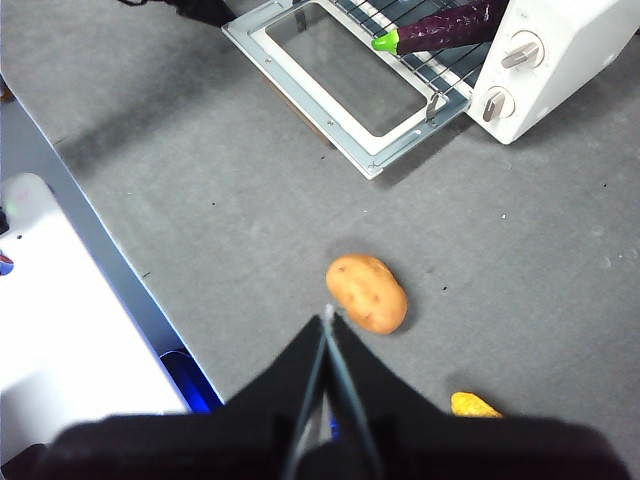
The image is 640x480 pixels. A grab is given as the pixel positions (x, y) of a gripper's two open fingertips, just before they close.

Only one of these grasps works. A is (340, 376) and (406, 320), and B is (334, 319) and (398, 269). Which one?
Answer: B

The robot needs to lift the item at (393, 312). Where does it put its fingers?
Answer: [[335, 316], [397, 272]]

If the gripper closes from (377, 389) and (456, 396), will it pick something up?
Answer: No

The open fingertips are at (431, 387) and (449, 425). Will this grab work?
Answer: No

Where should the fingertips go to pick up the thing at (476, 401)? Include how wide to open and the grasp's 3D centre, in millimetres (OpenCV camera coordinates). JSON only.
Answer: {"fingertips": [[465, 381], [469, 423]], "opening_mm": 38, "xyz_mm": [135, 159, 441]}

